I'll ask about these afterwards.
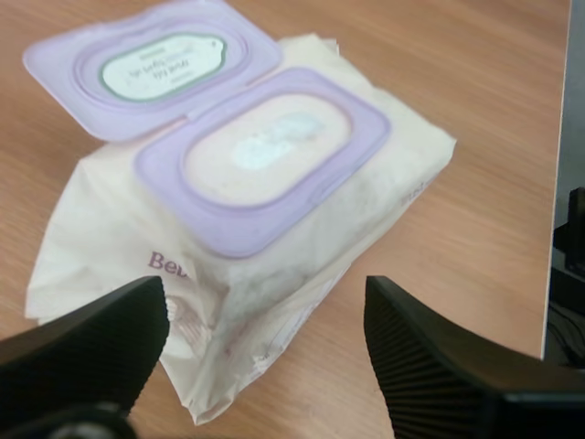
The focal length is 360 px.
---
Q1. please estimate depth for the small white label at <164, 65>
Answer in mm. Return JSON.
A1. {"answer_mm": 164}

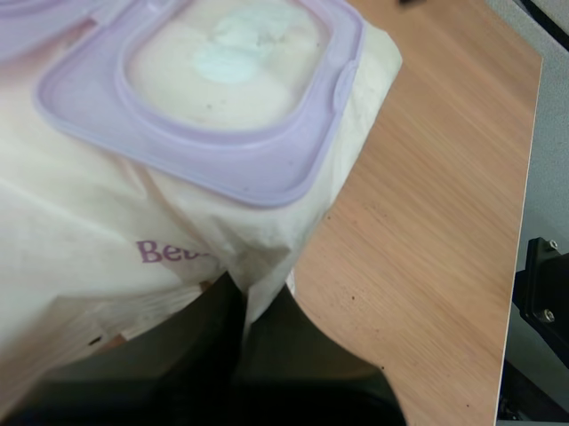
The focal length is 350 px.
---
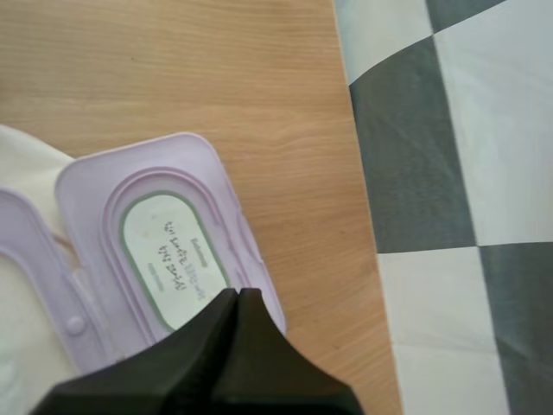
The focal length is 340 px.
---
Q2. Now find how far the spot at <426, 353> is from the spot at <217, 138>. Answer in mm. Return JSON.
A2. {"answer_mm": 237}

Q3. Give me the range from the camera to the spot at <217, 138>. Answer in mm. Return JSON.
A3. {"answer_mm": 226}

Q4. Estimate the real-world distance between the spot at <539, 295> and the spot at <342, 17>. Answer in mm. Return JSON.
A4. {"answer_mm": 271}

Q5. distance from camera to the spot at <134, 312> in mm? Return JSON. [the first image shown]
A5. {"answer_mm": 95}

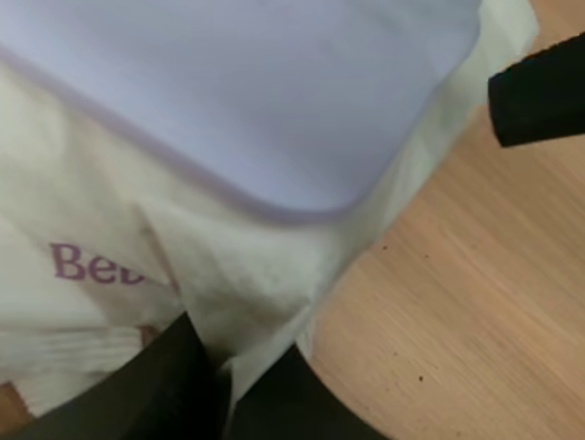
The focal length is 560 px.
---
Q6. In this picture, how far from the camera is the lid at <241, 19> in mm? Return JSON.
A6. {"answer_mm": 90}

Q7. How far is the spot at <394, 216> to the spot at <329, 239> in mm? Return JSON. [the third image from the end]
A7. {"answer_mm": 54}

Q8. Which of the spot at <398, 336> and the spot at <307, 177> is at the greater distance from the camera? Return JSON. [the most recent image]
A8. {"answer": "spot at <398, 336>"}

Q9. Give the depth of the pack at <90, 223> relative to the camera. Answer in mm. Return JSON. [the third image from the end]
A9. {"answer_mm": 133}

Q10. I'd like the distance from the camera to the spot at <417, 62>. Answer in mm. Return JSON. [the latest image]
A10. {"answer_mm": 102}

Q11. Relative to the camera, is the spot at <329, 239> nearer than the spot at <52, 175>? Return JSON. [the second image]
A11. {"answer": false}

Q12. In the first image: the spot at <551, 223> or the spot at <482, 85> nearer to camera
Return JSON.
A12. {"answer": "spot at <551, 223>"}

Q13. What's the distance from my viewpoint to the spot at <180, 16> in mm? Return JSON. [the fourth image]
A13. {"answer_mm": 85}

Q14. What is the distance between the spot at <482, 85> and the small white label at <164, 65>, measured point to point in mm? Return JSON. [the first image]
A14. {"answer_mm": 295}

